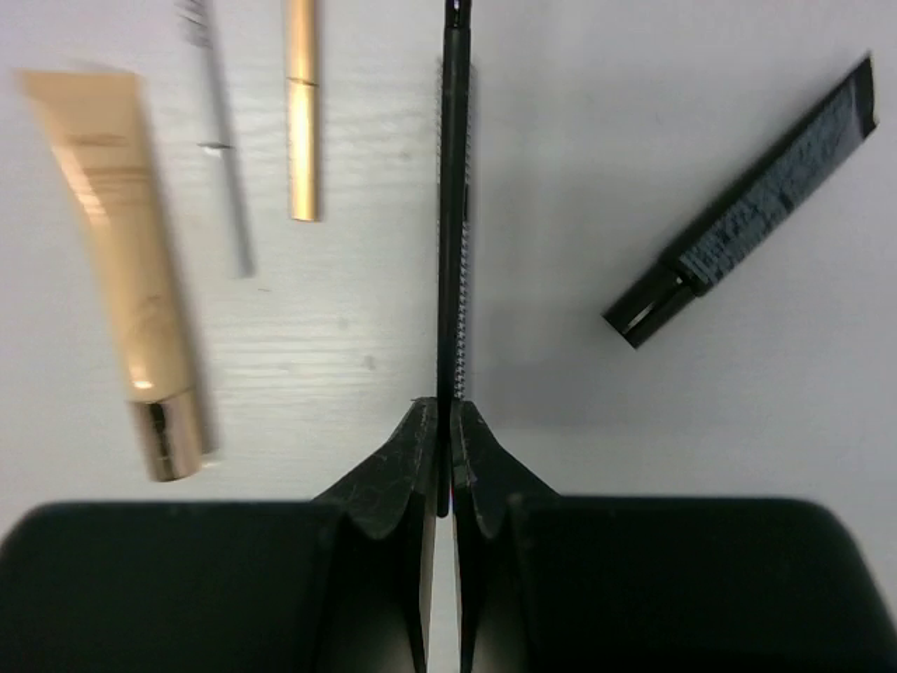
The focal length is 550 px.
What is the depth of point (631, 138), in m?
0.17
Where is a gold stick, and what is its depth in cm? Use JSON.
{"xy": [303, 112], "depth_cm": 17.2}
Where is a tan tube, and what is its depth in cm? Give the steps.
Position in the image: (121, 237)
Opposite edges: (77, 72), (204, 458)
Apparent span = sqrt((204 - 77)^2 + (458 - 72)^2) = 406 px
True span: about 13.1 cm
Distance from the camera = focal length * true span / apparent span = 550 * 13.1 / 406 = 17.7 cm
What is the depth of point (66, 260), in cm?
18.6
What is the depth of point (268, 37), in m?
0.17
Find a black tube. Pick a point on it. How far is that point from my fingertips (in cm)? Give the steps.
Where the fingertips would meet: at (443, 411), depth: about 14.9 cm
Black tube: at (758, 209), depth: about 16.1 cm
Forward = object depth - fingertip depth = 16.1 - 14.9 = 1.2 cm
Right of the fingertips: about 9.3 cm
Down from the fingertips: about -5.7 cm
Straight-line distance = sqrt(forward^2 + right^2 + down^2) = sqrt(1.2^2 + 9.3^2 + (-5.7)^2) = 11.0 cm
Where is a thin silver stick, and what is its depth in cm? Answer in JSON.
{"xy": [223, 154], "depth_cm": 17.7}
